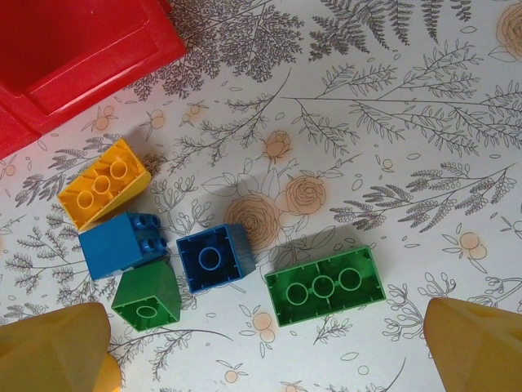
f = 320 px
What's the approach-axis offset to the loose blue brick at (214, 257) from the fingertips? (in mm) ~84 mm
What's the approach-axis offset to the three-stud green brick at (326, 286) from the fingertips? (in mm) ~80 mm
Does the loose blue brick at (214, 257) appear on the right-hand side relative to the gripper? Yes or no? no
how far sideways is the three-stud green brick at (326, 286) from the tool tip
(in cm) right 3.7 cm
